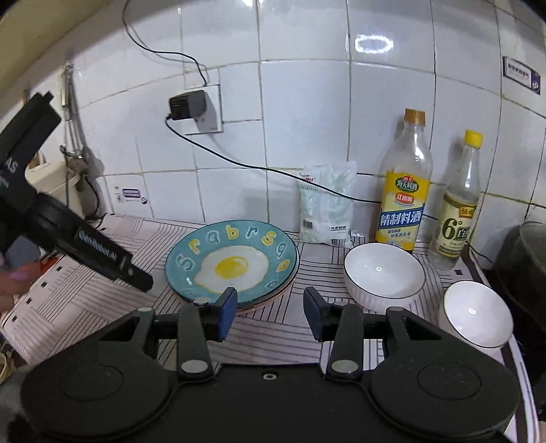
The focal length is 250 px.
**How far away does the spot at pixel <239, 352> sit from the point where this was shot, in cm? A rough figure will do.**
29

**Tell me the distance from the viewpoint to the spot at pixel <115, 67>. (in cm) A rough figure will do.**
40

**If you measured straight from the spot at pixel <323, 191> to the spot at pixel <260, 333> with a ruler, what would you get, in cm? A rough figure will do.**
25

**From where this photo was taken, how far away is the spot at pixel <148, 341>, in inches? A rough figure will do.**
3

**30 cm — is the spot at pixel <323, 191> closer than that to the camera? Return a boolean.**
false

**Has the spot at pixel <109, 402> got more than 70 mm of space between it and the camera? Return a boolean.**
false

